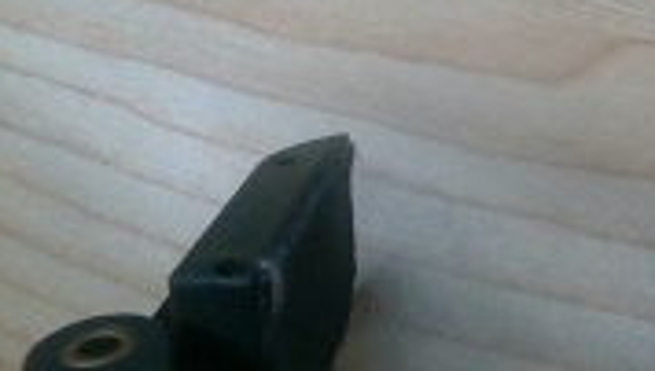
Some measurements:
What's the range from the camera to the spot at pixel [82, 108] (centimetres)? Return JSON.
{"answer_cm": 13.4}
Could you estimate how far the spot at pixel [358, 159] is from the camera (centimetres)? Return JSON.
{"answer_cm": 12.1}
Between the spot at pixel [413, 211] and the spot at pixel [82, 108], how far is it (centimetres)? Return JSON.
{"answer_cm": 5.6}
